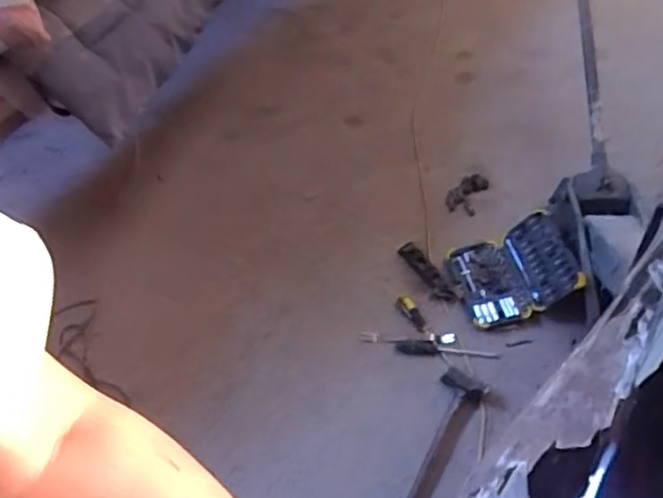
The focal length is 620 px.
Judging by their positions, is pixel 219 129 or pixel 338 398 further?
pixel 219 129

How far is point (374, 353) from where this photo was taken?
160.4 cm

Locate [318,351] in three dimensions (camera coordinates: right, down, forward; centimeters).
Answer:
(-3.4, 26.9, 164.3)

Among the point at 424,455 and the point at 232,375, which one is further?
the point at 232,375

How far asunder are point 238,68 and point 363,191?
0.601 metres

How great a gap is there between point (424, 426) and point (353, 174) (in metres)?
0.862

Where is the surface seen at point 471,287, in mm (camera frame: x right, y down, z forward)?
(379, 103, 1688)

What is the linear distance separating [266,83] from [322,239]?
2.150 ft

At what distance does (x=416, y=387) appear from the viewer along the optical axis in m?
1.540

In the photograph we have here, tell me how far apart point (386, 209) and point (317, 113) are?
0.489 metres

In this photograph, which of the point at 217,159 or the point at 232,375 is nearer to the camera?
the point at 232,375

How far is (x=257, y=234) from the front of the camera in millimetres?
1808

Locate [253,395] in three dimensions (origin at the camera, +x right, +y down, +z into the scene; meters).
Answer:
(-0.202, 0.378, 1.605)

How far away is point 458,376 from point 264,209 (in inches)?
30.02

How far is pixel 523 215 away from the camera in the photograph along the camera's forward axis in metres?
1.876

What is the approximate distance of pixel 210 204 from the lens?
5.926 ft

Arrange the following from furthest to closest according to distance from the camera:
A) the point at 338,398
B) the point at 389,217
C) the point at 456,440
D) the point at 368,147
the point at 368,147, the point at 389,217, the point at 338,398, the point at 456,440

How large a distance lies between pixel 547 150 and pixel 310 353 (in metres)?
1.017

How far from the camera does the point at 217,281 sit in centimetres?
170.5

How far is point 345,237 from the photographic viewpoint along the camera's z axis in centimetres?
181.1

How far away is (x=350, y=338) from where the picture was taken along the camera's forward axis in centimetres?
162.6

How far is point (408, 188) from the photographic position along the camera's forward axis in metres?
1.990

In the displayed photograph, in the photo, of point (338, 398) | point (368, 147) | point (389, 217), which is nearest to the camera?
point (338, 398)
